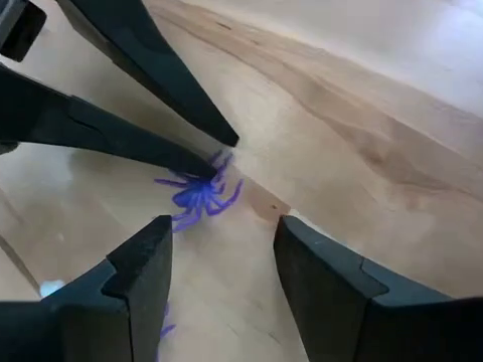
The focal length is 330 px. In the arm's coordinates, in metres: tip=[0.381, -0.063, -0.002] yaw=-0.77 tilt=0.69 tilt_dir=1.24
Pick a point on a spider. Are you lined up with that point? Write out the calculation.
Spider: at (201, 193)
Going straight down, the gripper lands at: (233, 236)
Error right in the picture ≈ -0.011 m
Error up in the picture ≈ 0.016 m
Picture right, in the arm's axes = (cos(yaw), sin(yaw)) = (cos(-0.77), sin(-0.77)) = (0.718, -0.696)
Picture up, in the arm's axes = (-sin(yaw), cos(yaw)) = (0.696, 0.718)
Move = error right × picture right + error up × picture up = -0.011 × (0.718, -0.696) + 0.016 × (0.696, 0.718) = (0.003, 0.019) m
Goal = tip + move = (0.381, -0.063) + (0.003, 0.019) = (0.384, -0.044) m
Length of the move = √(0.003² + 0.019²) = 0.019 m
Lined up (within 0.02 m)? 0.019 < 0.02, so yes
